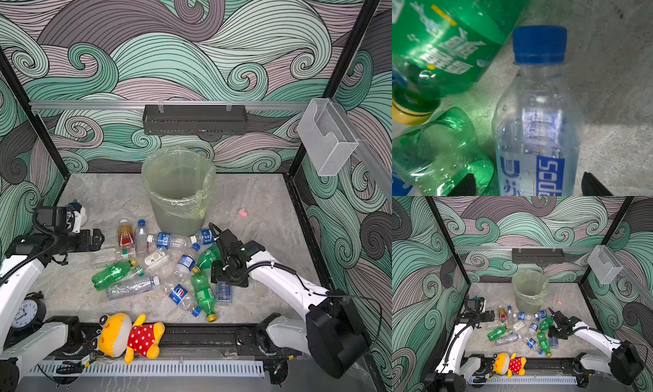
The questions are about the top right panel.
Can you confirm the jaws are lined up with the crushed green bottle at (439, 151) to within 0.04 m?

No.

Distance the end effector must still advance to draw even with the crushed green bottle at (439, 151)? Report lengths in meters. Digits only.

0.020

